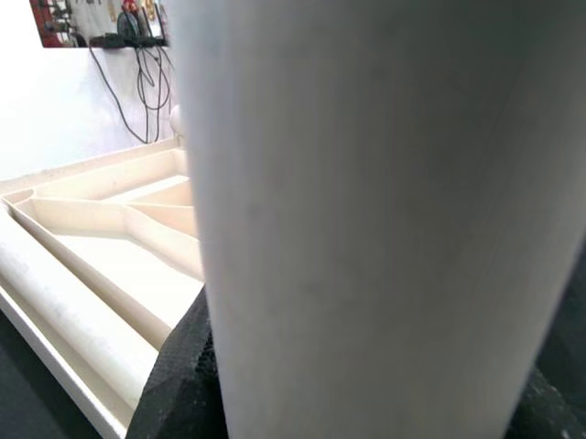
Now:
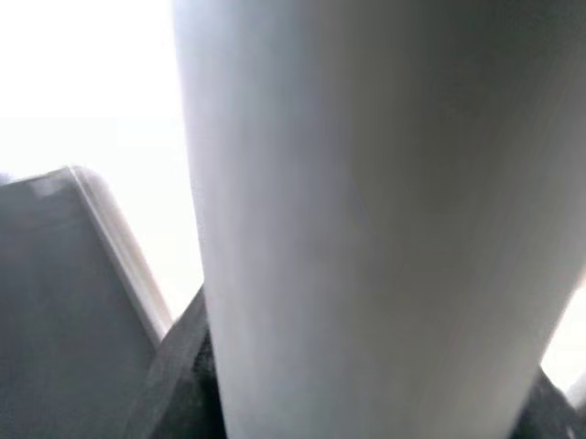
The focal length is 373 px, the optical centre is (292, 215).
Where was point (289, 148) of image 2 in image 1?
[277, 254]
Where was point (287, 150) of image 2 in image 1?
[275, 256]
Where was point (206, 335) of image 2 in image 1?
on the gripper
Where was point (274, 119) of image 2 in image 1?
[261, 231]
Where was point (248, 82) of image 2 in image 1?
[233, 201]
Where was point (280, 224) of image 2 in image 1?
[270, 315]
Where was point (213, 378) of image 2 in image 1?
on the gripper
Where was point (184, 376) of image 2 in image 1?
on the gripper
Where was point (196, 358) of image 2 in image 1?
on the gripper
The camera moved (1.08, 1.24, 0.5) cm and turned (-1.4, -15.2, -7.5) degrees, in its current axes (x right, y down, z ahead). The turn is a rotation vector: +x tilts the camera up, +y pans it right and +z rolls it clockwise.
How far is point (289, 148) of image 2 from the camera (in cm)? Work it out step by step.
In image 1: (277, 254)
Lens distortion: small
Without the rotation = (277, 254) rotated by (1.4, 15.2, 7.5) degrees = (372, 250)
Shift in y = 250 − 148 = 102 px
Pixels from centre = 250 − 215 = 35 px
Depth = (focal length × move down − pixels from centre × move ahead) ÷ shift = (373 × 1.24 − 35 × 0.5) ÷ 102 = (462.52 − 17.5) ÷ 102 = 445.02 ÷ 102 = 4.4 cm
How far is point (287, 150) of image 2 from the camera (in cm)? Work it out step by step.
In image 1: (275, 256)
Lens distortion: small
Without the rotation = (275, 256) rotated by (1.4, 15.2, 7.5) degrees = (370, 252)
Shift in y = 252 − 150 = 102 px
Pixels from centre = 252 − 215 = 37 px
Depth = (focal length × move down − pixels from centre × move ahead) ÷ shift = (373 × 1.24 − 37 × 0.5) ÷ 102 = (462.52 − 18.5) ÷ 102 = 444.02 ÷ 102 = 4.4 cm
